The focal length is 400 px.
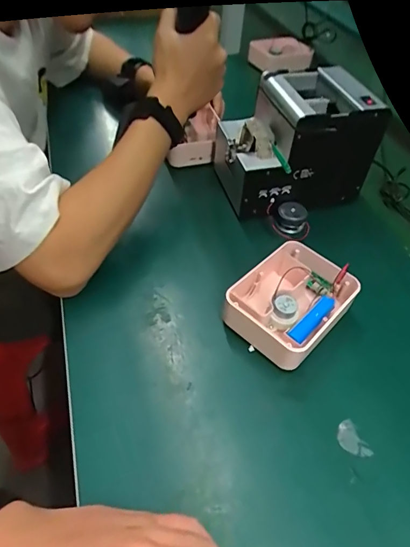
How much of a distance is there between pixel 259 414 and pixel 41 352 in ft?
1.796

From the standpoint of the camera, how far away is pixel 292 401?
1.256 feet

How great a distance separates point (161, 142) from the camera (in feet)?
1.545

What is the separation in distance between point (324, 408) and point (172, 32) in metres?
0.455

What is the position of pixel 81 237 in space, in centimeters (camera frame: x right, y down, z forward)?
(-12.3, -3.6, 40.2)

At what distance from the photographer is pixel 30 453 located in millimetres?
949

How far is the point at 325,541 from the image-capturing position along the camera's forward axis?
31.2 centimetres

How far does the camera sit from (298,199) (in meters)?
0.550

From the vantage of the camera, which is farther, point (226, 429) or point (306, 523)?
point (226, 429)

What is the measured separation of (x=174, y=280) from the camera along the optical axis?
1.702 ft

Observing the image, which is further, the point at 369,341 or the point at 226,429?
the point at 369,341

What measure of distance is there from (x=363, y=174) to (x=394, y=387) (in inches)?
11.33

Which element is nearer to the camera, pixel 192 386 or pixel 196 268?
pixel 192 386

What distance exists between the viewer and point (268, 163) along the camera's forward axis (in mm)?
507

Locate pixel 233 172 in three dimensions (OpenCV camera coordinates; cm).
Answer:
(3.7, -13.3, 53.2)

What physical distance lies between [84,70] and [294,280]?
603 millimetres

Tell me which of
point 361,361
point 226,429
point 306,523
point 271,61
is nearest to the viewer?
point 306,523

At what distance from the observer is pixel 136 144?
0.461m

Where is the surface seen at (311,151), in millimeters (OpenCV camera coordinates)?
(132, -150, 496)

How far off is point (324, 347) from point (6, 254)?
1.098ft

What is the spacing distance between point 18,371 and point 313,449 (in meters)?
0.651

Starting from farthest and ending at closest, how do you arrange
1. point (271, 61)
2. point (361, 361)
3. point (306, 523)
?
point (271, 61)
point (361, 361)
point (306, 523)

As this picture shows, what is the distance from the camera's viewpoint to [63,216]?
392 millimetres
